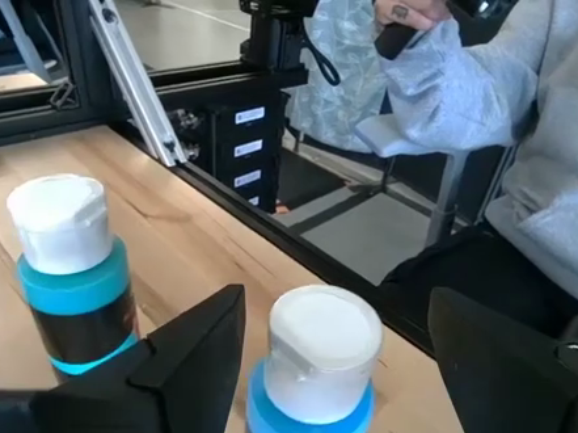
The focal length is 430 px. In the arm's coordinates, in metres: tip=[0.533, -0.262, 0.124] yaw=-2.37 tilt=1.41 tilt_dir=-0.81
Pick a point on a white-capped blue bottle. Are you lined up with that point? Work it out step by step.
White-capped blue bottle: pixel (311, 374)
Going straight down, the gripper lands at: (342, 313)
Offset right in the picture ≈ -0.009 m
Offset up in the picture ≈ -0.019 m
Picture right, in the arm's axes = (cos(yaw), sin(yaw)) = (cos(-2.37), sin(-2.37)) = (-0.717, -0.697)
Picture up, in the arm's axes = (-sin(yaw), cos(yaw)) = (0.697, -0.717)
Move = offset right × picture right + offset up × picture up = -0.009 × (-0.717, -0.697) + (-0.019) × (0.697, -0.717) = (-0.007, 0.020) m
New position = tip + move = (0.533, -0.262) + (-0.007, 0.020) = (0.526, -0.242) m
Distance to move = √((-0.007)² + 0.020²) = 0.021 m
Lined up (within 0.02 m)? 0.021 ≥ 0.02, so no
